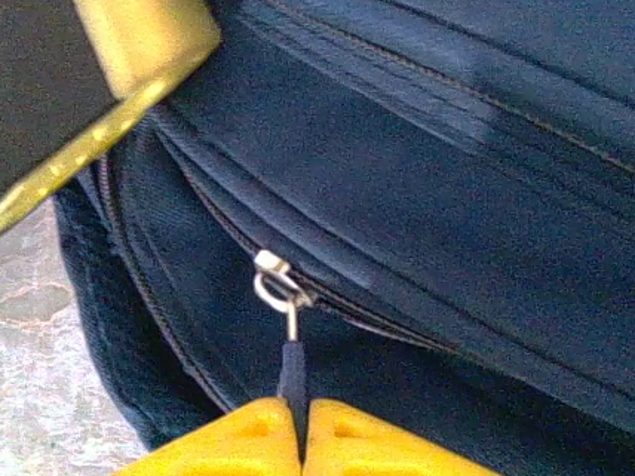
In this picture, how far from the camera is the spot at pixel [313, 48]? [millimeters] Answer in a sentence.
Along the camera's viewing axis, the spot at pixel [313, 48] is 112 mm out.
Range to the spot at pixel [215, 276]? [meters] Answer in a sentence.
In camera coordinates, the spot at pixel [215, 276] has a depth of 0.146 m.
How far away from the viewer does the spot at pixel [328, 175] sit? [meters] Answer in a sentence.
Measured from the camera, the spot at pixel [328, 175] is 0.116 m away.
